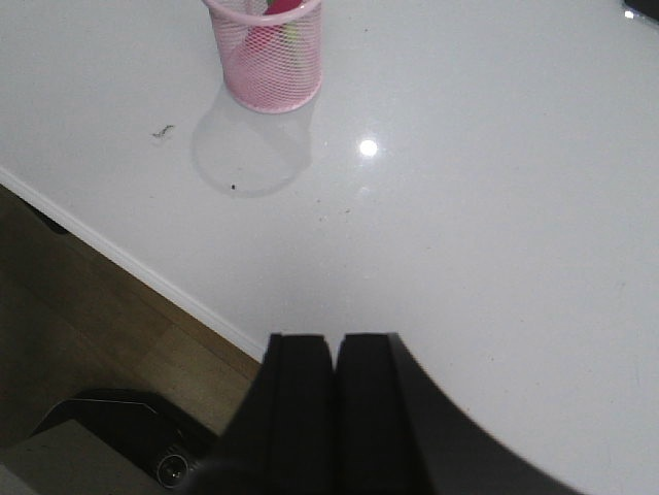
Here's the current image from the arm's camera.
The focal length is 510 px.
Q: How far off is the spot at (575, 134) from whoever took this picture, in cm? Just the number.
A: 40.8
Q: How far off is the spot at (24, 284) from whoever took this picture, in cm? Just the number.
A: 118.4
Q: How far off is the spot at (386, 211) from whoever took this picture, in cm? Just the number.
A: 37.8
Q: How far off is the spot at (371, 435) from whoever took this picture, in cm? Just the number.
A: 8.5
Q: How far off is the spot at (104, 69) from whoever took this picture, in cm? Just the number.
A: 42.1
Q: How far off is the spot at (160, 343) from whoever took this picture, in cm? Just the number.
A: 113.5
